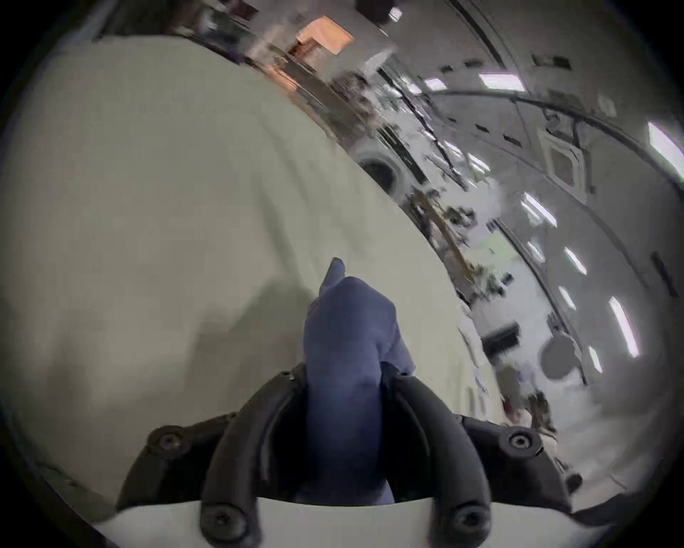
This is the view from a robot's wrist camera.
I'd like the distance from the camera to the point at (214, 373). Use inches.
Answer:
5 inches
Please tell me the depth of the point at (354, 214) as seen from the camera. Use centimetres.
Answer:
49 centimetres
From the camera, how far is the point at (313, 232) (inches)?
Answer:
12 inches
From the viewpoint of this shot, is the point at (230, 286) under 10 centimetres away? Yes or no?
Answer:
no
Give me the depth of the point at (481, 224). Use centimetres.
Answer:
611 centimetres
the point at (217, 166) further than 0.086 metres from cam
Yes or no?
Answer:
yes
